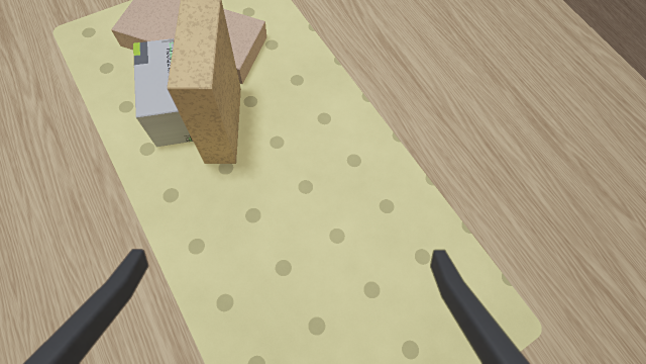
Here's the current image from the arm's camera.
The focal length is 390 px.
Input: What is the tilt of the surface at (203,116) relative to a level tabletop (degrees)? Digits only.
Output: 90
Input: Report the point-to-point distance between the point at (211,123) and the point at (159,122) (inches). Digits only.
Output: 2.6
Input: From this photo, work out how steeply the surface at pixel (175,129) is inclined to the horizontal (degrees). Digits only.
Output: 90
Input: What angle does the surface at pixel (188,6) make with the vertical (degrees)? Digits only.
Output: 90
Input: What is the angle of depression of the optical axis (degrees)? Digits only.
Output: 66
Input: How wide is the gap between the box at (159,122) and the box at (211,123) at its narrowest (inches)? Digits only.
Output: 0.5
